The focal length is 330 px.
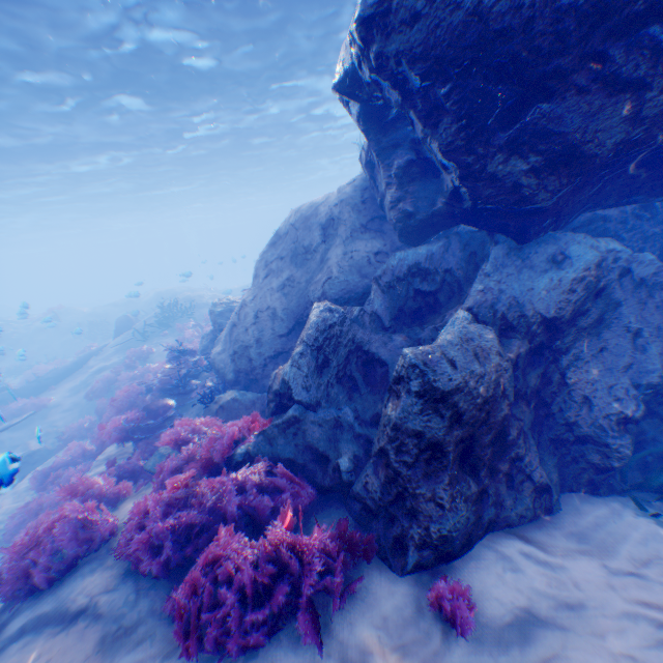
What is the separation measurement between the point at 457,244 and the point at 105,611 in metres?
6.93

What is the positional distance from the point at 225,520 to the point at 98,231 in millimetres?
69522

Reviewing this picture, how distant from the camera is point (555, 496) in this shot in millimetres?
4500

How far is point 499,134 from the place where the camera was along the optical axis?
420cm

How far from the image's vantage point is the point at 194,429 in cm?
618

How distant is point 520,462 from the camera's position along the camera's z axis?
174 inches

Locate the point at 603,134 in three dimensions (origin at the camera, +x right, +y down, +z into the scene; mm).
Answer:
(2980, -2163, 3633)

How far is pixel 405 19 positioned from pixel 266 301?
564 cm

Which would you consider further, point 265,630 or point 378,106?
point 378,106

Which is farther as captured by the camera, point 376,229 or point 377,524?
point 376,229

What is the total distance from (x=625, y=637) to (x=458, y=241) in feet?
17.0

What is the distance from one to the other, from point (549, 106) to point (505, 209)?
1332mm

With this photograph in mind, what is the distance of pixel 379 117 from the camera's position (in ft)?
18.6

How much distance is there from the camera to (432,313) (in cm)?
592

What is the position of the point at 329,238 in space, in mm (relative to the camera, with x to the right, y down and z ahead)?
(-35, -2063, 7375)

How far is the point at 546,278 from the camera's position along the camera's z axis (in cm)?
476

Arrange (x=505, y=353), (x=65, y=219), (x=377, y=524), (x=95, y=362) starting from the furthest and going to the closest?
(x=65, y=219), (x=95, y=362), (x=505, y=353), (x=377, y=524)

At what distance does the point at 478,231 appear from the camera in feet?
19.9

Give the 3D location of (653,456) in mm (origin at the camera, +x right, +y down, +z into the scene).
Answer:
(5113, 1984, 5270)

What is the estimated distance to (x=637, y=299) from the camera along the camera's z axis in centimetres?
502

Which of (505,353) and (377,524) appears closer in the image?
(377,524)

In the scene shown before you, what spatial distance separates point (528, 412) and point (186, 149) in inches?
1051

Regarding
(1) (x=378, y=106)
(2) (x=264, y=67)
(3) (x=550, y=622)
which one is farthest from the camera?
(2) (x=264, y=67)
